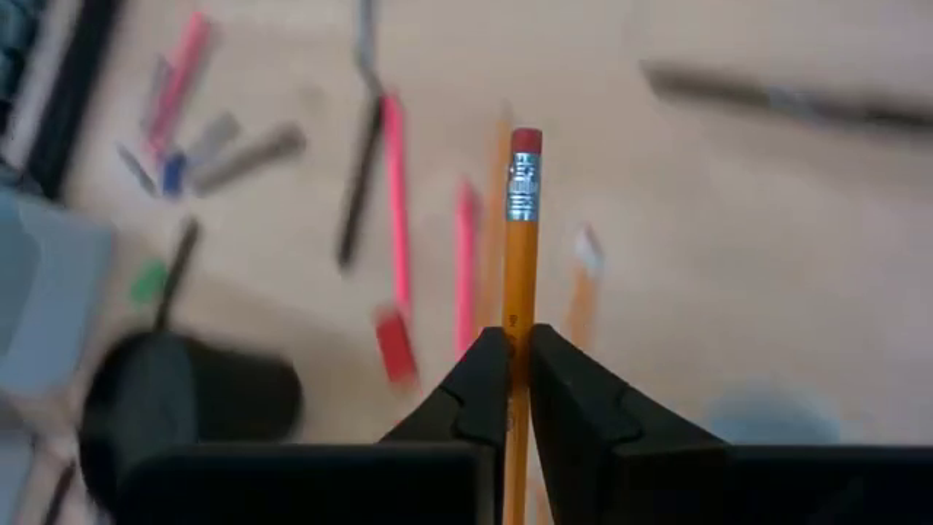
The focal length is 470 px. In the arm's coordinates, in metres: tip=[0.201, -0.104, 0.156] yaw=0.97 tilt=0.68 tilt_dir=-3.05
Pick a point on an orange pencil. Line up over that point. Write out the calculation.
Orange pencil: at (521, 277)
Going straight down, the gripper lands at: (628, 338)
Gap right in the picture ≈ 0.007 m, ignoring height (the point only appears left of the landing spot because of the viewpoint)
Gap up in the picture ≈ 0.015 m
Picture right, in the arm's axes = (cos(yaw), sin(yaw)) = (cos(0.97), sin(0.97)) = (0.565, 0.825)
Picture up, in the arm's axes = (-sin(yaw), cos(yaw)) = (-0.825, 0.565)
Move = gap right × picture right + gap up × picture up = 0.007 × (0.565, 0.825) + 0.015 × (-0.825, 0.565) = (-0.008, 0.014) m
Target = tip + move = (0.201, -0.104) + (-0.008, 0.014) = (0.193, -0.090) m
Distance to move = √((-0.008)² + 0.014²) = 0.016 m
Lined up before moving (within 0.02 m)? 0.016 < 0.02, so yes
